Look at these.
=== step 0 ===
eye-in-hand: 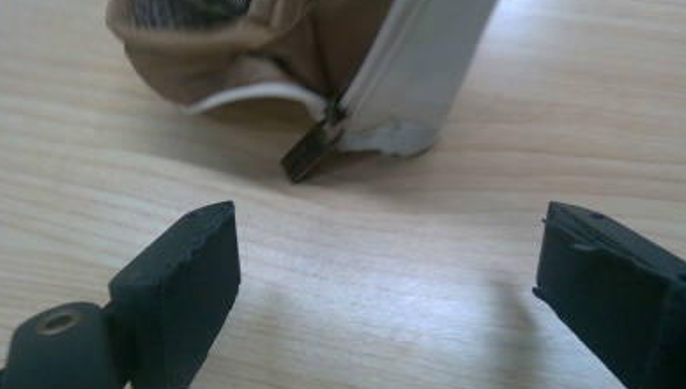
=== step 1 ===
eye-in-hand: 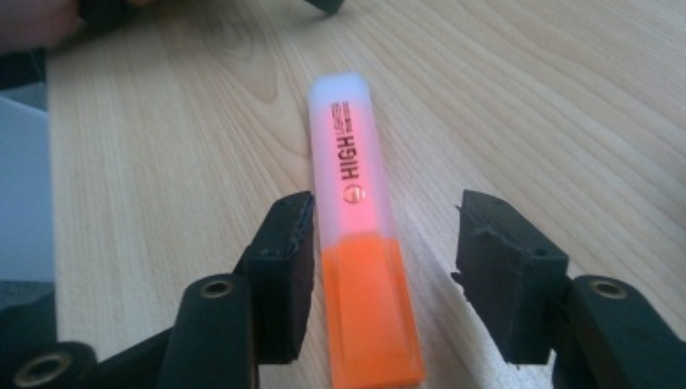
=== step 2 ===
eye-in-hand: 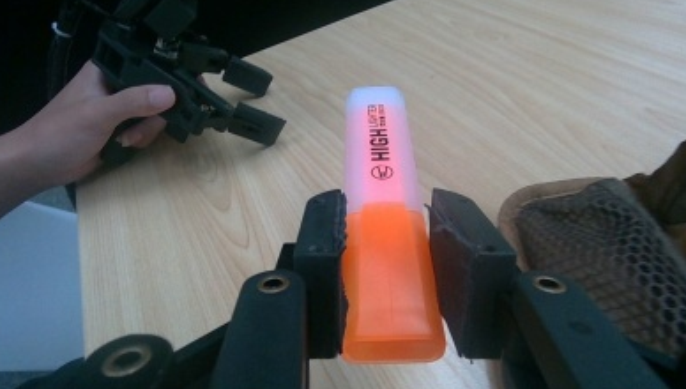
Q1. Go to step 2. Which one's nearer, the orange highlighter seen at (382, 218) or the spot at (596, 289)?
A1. The orange highlighter seen at (382, 218).

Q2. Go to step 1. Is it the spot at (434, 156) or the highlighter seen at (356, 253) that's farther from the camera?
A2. The spot at (434, 156).

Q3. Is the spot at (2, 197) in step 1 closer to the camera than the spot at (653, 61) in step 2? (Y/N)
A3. N.

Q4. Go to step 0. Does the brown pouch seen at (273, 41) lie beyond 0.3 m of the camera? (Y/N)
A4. N.

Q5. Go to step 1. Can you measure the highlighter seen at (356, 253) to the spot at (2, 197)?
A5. 1.050 m.

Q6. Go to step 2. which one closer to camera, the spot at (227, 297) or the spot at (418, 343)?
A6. The spot at (418, 343).

